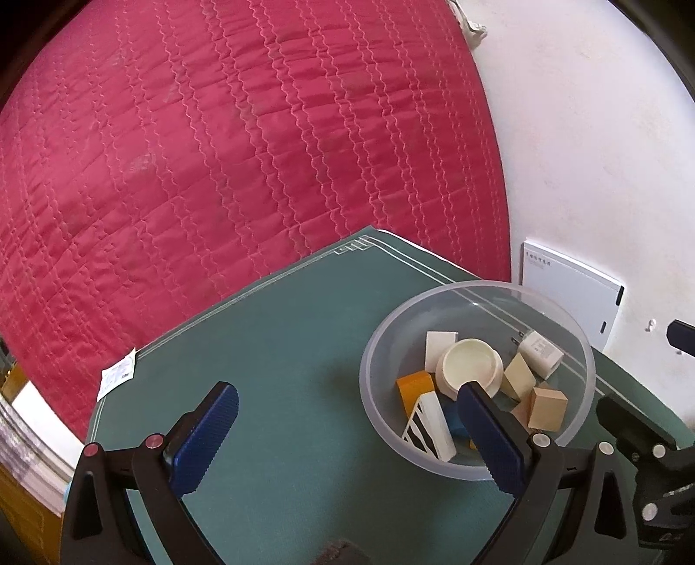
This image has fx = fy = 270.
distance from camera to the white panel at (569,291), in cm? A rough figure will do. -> 65 cm.
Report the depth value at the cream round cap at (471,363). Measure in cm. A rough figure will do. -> 21 cm.
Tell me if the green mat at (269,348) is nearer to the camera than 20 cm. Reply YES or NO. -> NO.
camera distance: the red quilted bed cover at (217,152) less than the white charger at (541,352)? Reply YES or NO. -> NO.
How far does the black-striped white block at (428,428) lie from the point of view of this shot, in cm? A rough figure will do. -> 17 cm.
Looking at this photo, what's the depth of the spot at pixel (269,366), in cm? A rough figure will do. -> 33 cm.
